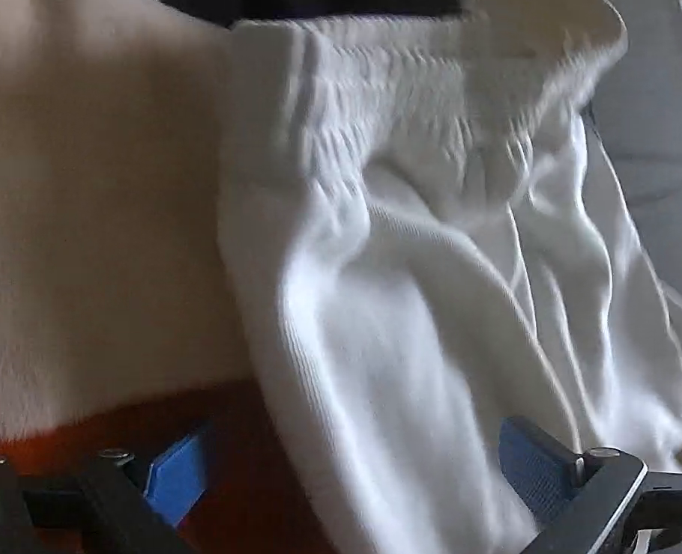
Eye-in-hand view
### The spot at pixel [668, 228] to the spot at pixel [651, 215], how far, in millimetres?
About 66 millimetres.

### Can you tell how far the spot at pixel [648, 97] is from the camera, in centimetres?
About 137.0 centimetres.

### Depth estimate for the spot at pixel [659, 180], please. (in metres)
About 1.372 metres.

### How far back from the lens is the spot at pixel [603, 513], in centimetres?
About 7.1 centimetres.

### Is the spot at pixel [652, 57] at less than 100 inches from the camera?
Yes.

